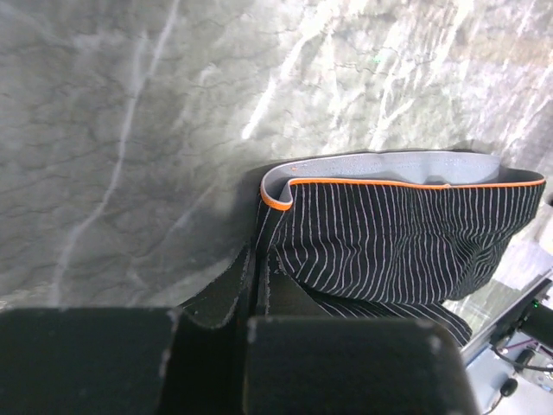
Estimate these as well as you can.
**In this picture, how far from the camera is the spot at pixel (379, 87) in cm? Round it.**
About 17 cm.

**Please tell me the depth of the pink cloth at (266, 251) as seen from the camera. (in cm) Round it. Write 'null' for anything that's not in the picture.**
null

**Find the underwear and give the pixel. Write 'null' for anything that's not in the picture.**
(406, 234)

